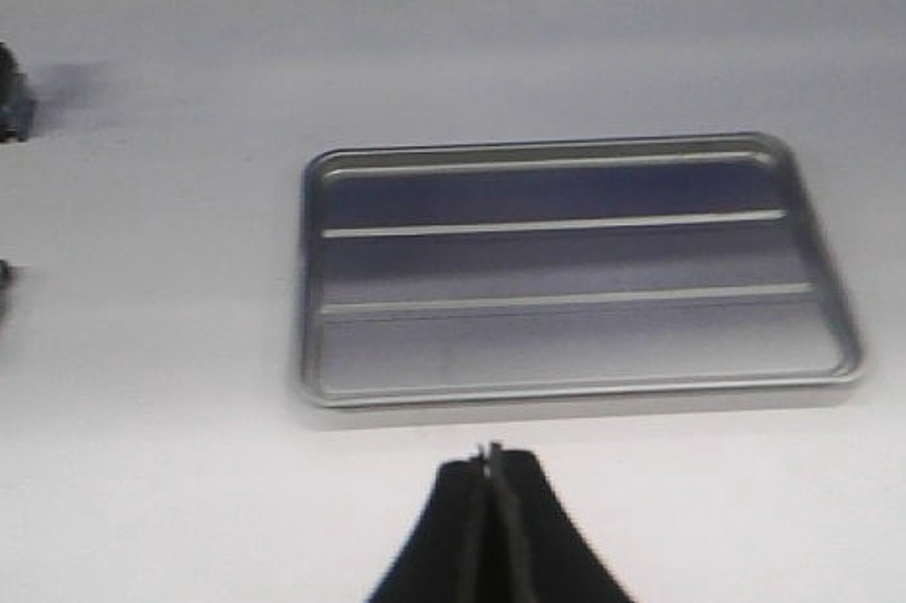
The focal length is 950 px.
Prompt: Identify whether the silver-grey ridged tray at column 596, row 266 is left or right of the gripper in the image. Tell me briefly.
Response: Right, as far as I can tell.

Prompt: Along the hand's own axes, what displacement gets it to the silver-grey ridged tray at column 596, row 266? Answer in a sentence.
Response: Move 5.1 cm to the right, 7.8 cm down and 30.4 cm forward.

